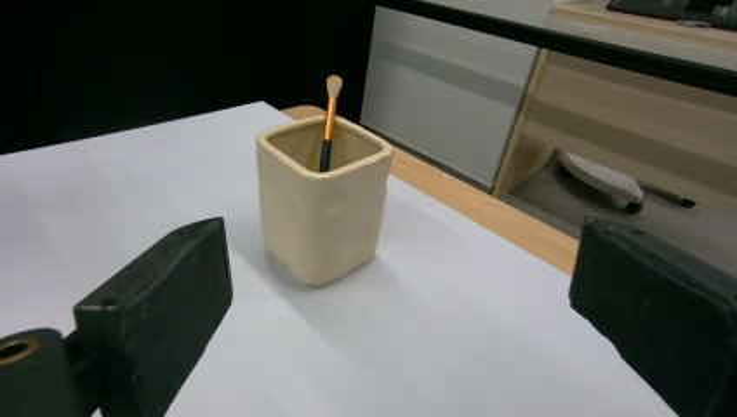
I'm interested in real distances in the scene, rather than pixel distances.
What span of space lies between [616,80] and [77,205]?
52.75 inches

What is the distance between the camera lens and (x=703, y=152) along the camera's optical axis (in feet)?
3.431

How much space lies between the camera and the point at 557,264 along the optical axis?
0.383m

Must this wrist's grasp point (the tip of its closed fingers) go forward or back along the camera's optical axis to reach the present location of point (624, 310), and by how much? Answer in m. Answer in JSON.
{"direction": "back", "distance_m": 0.042}

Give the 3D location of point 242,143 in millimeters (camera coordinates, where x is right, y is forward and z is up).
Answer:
(-162, 489, 84)

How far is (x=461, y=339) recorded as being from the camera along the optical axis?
10.87 inches

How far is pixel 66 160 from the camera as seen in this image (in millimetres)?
411

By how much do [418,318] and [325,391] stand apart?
3.51 inches

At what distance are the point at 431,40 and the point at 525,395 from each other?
1.480 metres

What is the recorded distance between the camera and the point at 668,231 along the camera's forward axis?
1541mm

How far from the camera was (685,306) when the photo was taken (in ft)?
0.191

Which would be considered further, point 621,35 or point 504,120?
point 504,120

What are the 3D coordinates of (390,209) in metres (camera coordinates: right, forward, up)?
(0.024, 0.401, -0.001)

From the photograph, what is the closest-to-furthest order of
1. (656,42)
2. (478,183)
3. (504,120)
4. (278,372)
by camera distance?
(278,372), (656,42), (504,120), (478,183)

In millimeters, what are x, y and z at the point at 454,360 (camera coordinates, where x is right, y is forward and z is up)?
(60, 261, -106)

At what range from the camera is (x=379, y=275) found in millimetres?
321

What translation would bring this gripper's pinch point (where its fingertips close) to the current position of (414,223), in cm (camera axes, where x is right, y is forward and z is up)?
(3.9, 27.4, -0.9)

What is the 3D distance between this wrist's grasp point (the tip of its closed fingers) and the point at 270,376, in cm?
17.6

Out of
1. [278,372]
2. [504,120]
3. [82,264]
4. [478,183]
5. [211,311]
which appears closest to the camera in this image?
[211,311]

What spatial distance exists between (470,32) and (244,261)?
1.341 m

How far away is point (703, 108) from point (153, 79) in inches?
58.83

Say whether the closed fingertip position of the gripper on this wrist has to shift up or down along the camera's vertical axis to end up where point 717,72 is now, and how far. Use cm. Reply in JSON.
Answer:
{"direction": "up", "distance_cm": 27.4}

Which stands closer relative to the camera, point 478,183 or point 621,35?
point 621,35

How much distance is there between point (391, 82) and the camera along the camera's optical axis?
170.2 cm

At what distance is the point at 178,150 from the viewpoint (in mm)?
455

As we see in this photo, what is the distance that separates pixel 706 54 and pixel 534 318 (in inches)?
40.06

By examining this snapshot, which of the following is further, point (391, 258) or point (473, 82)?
point (473, 82)
